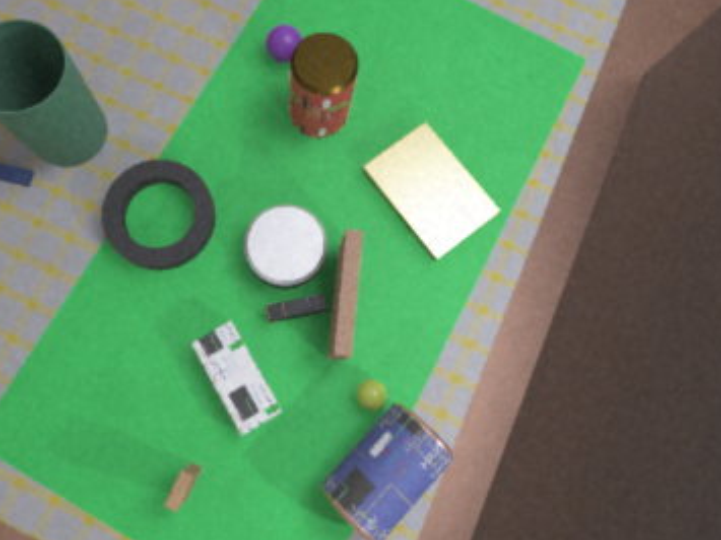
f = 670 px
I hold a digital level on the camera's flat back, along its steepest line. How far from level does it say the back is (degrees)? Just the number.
12
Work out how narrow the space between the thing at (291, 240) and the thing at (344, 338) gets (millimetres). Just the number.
14
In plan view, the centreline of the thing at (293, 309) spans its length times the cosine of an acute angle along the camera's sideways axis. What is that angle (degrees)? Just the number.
13
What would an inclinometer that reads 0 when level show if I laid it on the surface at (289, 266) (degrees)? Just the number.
0
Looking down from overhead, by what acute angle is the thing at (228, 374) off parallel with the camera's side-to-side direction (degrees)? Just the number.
58
